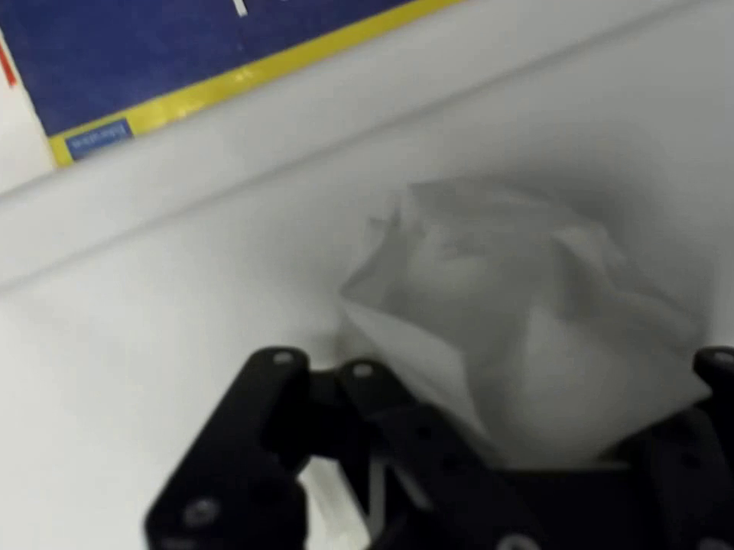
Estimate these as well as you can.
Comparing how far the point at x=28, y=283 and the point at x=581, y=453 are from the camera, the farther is the point at x=28, y=283.
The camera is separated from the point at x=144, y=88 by 21 centimetres.
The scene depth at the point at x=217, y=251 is 15 centimetres.
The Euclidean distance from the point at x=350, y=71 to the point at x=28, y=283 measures 10 centimetres.
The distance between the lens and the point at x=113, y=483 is 15 centimetres.
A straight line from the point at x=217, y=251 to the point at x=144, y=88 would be 10 centimetres long.
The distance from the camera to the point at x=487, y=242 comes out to 14 centimetres.
